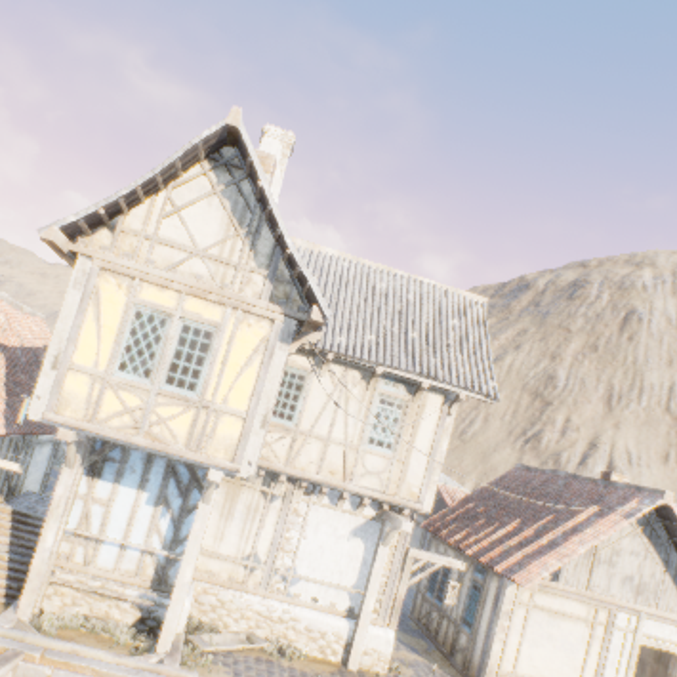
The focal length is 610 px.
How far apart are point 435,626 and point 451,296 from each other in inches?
391

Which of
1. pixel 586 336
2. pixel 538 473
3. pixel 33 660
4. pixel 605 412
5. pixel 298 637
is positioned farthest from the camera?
pixel 586 336

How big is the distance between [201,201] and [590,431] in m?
60.8

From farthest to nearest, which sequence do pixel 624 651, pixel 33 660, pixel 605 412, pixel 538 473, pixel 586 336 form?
pixel 586 336 → pixel 605 412 → pixel 538 473 → pixel 624 651 → pixel 33 660

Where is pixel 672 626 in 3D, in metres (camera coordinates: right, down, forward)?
(8.55, 7.45, 15.82)

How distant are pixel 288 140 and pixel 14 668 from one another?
1313cm

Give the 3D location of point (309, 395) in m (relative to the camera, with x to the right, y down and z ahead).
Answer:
(-0.71, 1.38, 14.39)

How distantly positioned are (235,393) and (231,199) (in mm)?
3613

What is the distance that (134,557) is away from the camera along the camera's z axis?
40.4 ft

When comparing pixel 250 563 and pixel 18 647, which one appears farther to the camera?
pixel 250 563

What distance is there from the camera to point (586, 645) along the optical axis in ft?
50.3

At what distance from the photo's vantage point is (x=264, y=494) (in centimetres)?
1448

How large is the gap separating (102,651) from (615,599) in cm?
1233

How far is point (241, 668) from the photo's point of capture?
39.7 ft

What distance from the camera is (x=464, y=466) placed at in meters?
61.2

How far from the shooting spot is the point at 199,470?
12790mm

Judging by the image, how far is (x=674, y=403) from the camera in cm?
6740

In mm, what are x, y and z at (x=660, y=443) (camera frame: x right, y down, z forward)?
(31768, 10577, 62016)

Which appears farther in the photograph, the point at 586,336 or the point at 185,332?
the point at 586,336

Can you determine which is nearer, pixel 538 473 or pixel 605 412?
pixel 538 473

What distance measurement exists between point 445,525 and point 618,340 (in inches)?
2600

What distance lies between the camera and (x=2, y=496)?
1399 cm

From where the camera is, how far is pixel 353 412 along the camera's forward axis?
572 inches
